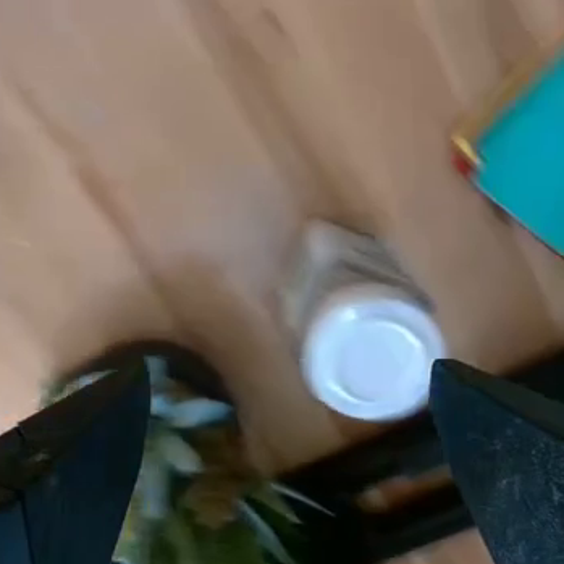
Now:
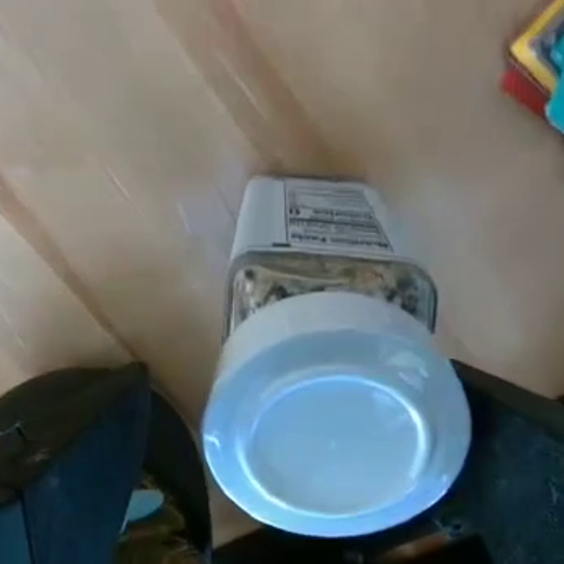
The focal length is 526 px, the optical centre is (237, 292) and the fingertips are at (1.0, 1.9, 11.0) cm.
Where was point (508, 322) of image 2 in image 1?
[459, 325]
